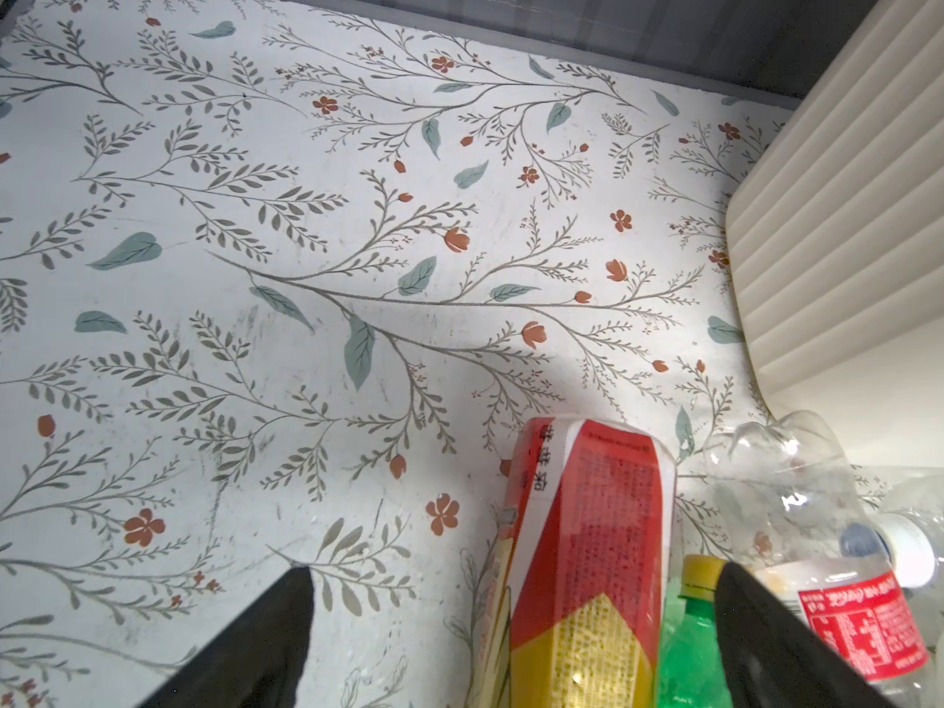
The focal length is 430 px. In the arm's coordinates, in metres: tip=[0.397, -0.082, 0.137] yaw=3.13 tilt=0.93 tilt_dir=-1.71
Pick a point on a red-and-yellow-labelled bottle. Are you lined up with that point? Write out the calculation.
Red-and-yellow-labelled bottle: at (590, 559)
Spot straight below the gripper: (462, 579)
Offset right in the picture ≈ 0.040 m
Offset up in the picture ≈ 0.006 m
Picture right, in the arm's axes = (cos(yaw), sin(yaw)) = (cos(3.13), sin(3.13)) = (-1.000, 0.012)
Picture up, in the arm's axes = (-sin(yaw), cos(yaw)) = (-0.012, -1.000)
Move = offset right × picture right + offset up × picture up = 0.040 × (-1.000, 0.012) + 0.006 × (-0.012, -1.000) = (-0.040, -0.006) m
New position = tip + move = (0.397, -0.082) + (-0.040, -0.006) = (0.357, -0.088) m
Length of the move = √((-0.040)² + (-0.006)²) = 0.040 m
Lined up (within 0.02 m)? 0.040 ≥ 0.02, so no
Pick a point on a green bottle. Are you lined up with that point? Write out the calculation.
Green bottle: at (689, 665)
Spot straight below the gripper: (462, 579)
Offset right in the picture ≈ 0.091 m
Offset up in the picture ≈ -0.030 m
Picture right, in the arm's axes = (cos(yaw), sin(yaw)) = (cos(3.13), sin(3.13)) = (-1.000, 0.012)
Picture up, in the arm's axes = (-sin(yaw), cos(yaw)) = (-0.012, -1.000)
Move = offset right × picture right + offset up × picture up = 0.091 × (-1.000, 0.012) + (-0.030) × (-0.012, -1.000) = (-0.091, 0.031) m
New position = tip + move = (0.397, -0.082) + (-0.091, 0.031) = (0.306, -0.051) m
Length of the move = √((-0.091)² + 0.031²) = 0.096 m
Lined up (within 0.02 m)? 0.096 ≥ 0.02, so no
